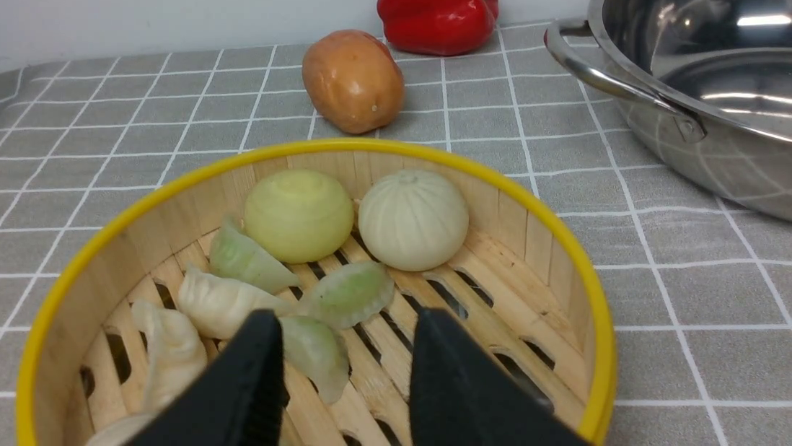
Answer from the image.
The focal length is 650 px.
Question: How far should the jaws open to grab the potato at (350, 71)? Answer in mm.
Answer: ~60 mm

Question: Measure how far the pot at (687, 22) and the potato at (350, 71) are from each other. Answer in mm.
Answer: ~240 mm

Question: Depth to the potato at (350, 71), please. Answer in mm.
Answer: ~409 mm

